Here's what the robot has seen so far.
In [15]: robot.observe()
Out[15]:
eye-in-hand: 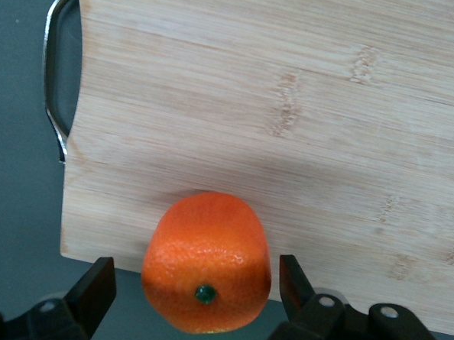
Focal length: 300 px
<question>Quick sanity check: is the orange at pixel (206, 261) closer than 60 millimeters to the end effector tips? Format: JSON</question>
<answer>{"answer": true}</answer>
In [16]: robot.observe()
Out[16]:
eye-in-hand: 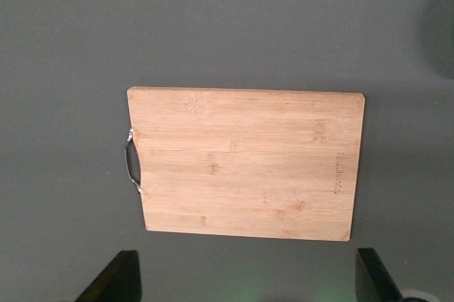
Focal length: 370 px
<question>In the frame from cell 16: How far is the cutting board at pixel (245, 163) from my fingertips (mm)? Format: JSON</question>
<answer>{"answer_mm": 385}</answer>
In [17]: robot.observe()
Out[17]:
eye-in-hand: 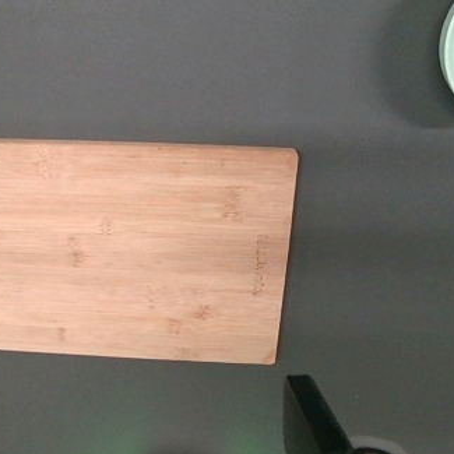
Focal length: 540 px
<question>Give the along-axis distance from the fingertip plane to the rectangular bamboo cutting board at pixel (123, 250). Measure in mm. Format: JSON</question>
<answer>{"answer_mm": 384}</answer>
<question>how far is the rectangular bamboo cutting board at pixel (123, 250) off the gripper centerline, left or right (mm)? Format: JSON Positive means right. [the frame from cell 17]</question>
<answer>{"right_mm": -29}</answer>
